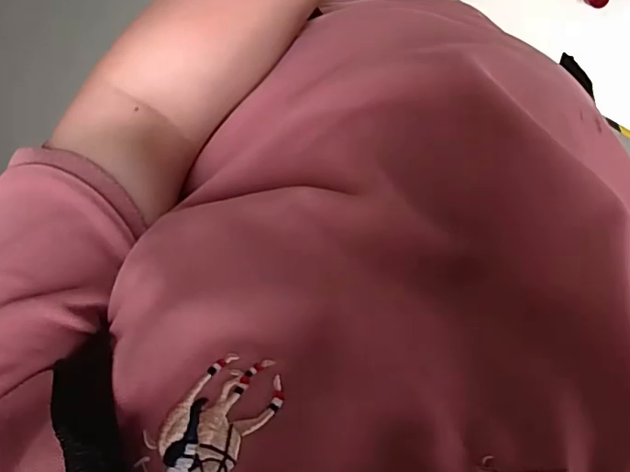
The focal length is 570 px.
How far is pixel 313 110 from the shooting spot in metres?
0.271

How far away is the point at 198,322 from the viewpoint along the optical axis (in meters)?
0.174

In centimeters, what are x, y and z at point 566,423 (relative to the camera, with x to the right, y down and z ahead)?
(8.2, 6.8, 17.4)

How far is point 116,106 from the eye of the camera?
0.879 ft

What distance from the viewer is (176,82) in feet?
0.934

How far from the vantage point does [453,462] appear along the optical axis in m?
0.159

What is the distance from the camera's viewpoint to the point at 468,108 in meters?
0.250

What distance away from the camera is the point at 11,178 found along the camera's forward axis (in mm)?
233

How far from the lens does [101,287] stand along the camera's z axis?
8.09 inches

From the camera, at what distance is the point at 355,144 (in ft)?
0.832
